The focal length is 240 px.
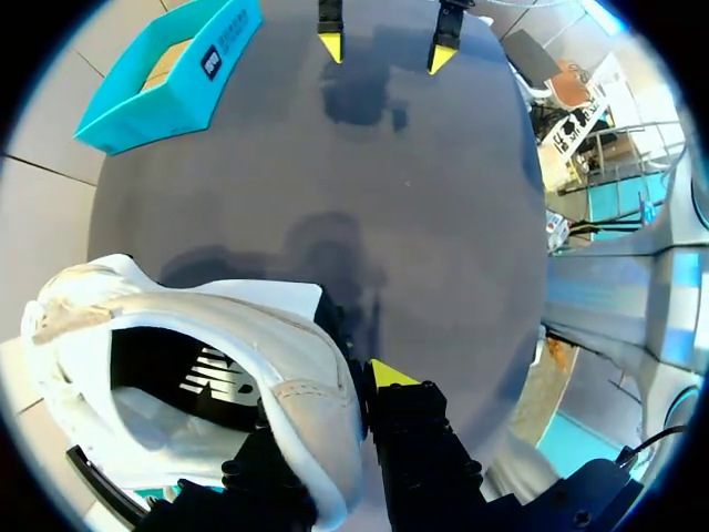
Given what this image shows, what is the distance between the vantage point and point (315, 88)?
0.296 m

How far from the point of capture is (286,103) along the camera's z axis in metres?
0.293

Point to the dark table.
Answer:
(443, 222)

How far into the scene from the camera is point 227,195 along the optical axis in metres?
0.292

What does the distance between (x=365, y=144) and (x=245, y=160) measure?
0.584 feet

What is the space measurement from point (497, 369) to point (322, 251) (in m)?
0.369

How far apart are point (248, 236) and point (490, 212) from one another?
373mm

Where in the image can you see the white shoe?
[222,316]

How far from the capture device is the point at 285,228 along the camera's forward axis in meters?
0.301

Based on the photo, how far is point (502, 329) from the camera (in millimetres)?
338

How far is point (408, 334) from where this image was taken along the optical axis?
1.056 feet

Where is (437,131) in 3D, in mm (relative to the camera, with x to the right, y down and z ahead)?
(138, -230, 317)

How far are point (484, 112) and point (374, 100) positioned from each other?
0.224 m

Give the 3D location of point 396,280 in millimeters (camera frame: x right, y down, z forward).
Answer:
(59, 13, 317)

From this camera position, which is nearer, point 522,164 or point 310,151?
point 310,151

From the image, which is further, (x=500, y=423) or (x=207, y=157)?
(x=500, y=423)

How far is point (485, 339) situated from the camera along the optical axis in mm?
335

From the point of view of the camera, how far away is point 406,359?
0.323 meters
